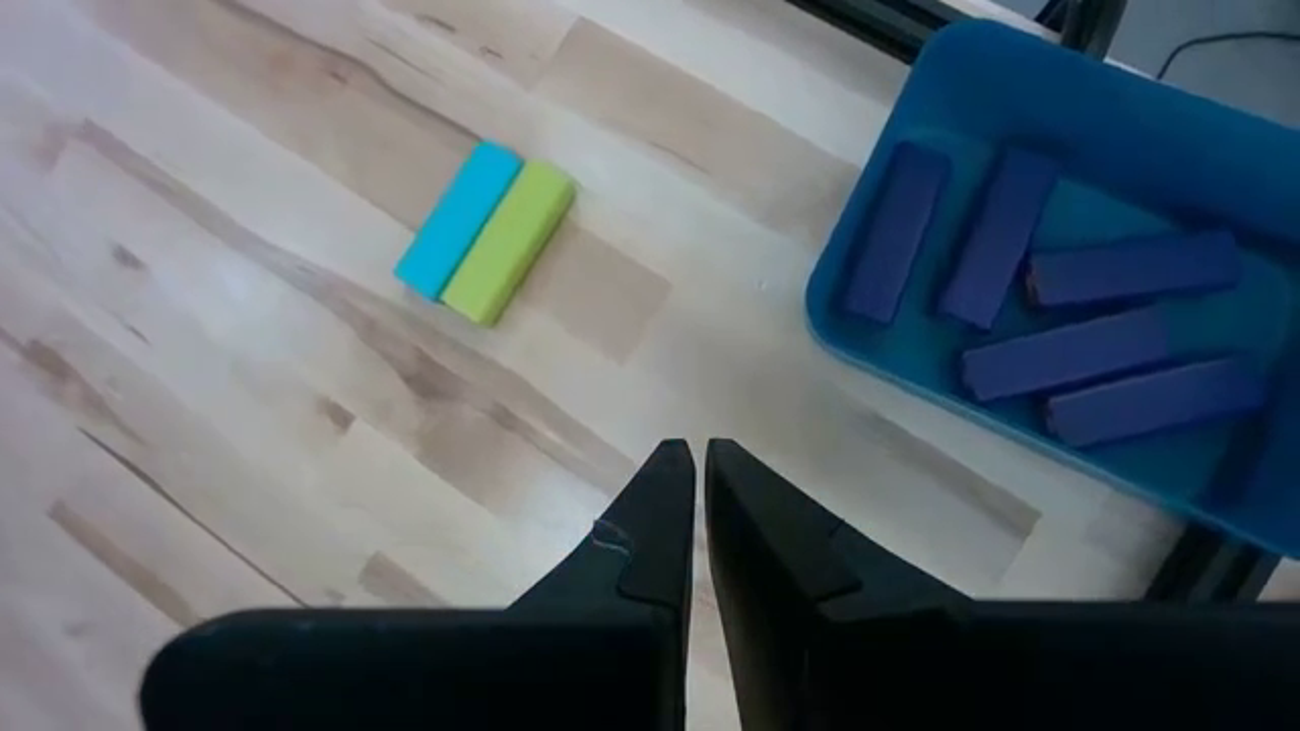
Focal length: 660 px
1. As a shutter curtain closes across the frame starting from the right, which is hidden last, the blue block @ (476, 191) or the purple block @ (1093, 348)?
the blue block
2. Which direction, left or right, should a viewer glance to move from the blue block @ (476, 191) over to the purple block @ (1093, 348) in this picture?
right
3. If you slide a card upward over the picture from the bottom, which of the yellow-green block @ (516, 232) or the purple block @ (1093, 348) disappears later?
the yellow-green block
